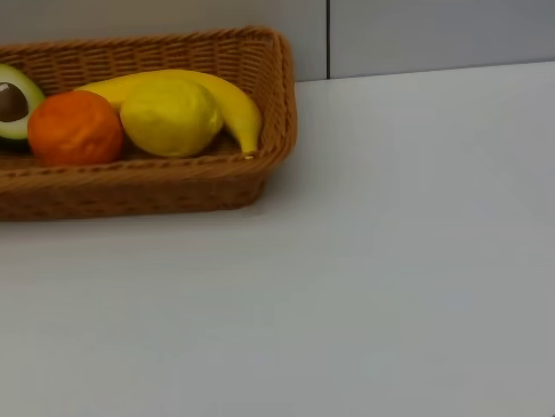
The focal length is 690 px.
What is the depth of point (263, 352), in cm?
45.8
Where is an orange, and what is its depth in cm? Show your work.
Position in the image: (74, 128)
Endpoints: (27, 127), (122, 127)
Size in the image = 122 − 27 = 95 px
Physical size ≈ 7.4 cm
Depth = focal length × physical size ÷ size in the image = 690 × 7.4 ÷ 95 = 53.7 cm
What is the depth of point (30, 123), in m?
0.553
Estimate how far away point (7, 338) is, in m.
0.486
